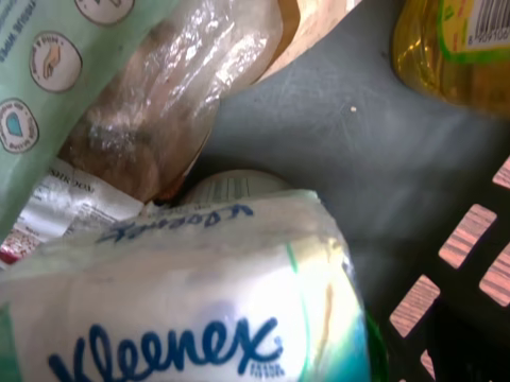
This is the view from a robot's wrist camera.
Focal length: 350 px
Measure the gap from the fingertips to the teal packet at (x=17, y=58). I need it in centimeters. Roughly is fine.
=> approximately 8 centimeters
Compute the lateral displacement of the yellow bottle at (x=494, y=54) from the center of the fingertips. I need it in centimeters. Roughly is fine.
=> 6 centimeters to the right
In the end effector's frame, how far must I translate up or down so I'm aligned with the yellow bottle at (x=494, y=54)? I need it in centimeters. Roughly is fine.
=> 7 centimeters up
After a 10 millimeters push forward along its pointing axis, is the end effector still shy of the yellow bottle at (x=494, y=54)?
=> yes
